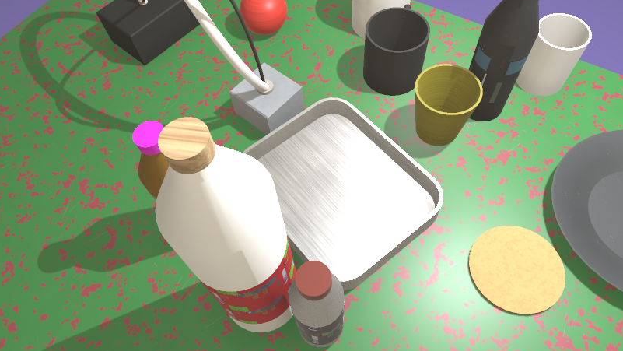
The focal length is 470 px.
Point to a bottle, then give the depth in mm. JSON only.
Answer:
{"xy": [225, 225], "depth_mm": 303}

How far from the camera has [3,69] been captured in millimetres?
745

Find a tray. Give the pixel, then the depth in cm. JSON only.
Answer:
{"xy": [346, 189], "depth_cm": 59.6}

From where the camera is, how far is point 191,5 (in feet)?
1.613

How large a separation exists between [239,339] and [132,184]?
0.258 m

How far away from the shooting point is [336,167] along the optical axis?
614 mm

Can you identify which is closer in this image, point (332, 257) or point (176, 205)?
point (176, 205)

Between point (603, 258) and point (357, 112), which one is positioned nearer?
point (603, 258)

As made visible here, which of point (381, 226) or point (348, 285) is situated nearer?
point (348, 285)

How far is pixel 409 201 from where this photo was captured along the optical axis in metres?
0.582

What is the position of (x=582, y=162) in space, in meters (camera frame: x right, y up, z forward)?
(0.336, 0.016, 0.583)

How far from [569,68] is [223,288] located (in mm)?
529

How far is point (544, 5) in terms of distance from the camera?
6.115 feet

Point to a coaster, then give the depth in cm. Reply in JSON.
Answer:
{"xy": [516, 270], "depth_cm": 53.0}

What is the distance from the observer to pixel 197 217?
29.7 centimetres

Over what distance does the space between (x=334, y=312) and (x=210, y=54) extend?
1.595ft

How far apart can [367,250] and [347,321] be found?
0.280ft

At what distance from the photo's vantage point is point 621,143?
59.2 centimetres

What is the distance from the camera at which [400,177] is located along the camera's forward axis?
0.601m

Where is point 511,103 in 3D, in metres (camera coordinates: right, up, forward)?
(0.278, 0.100, 0.654)
